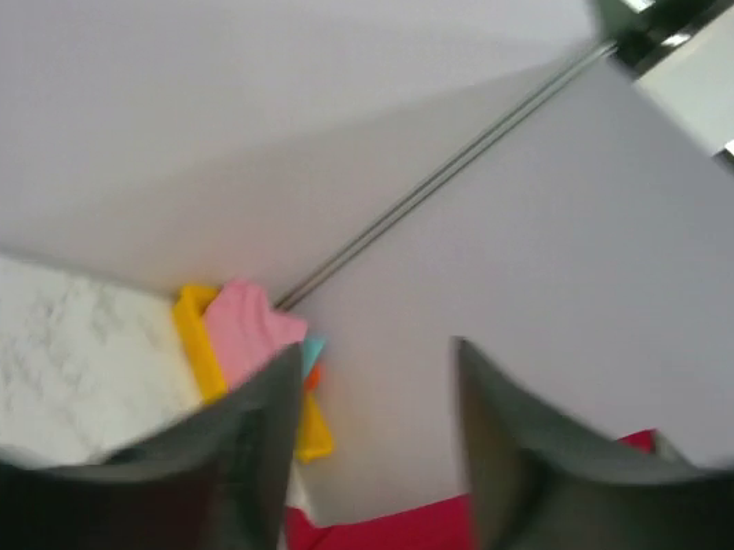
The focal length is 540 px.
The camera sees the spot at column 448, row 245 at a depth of 42.4 in.
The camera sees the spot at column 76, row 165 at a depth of 30.3 in.
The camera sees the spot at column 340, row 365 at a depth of 44.8 in.
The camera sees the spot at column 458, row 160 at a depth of 43.0 in.
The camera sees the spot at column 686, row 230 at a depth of 33.9 in.
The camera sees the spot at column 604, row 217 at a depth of 36.8 in.
